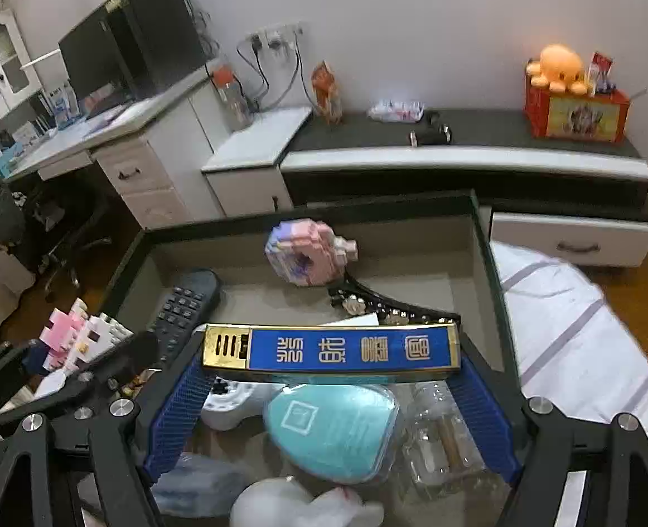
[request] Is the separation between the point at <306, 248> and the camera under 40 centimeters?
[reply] yes
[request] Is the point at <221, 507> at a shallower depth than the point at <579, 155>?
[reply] yes
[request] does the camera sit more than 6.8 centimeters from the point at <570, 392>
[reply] yes
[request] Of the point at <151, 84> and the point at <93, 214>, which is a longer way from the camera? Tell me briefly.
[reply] The point at <93, 214> is the more distant one.
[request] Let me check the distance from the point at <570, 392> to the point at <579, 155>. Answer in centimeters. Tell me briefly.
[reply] Approximately 92.5 centimeters.
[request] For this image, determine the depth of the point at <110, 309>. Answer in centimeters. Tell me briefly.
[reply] That's 23.9 centimeters.
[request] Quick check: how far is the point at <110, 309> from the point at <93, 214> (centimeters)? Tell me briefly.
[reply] Approximately 185.3 centimeters.
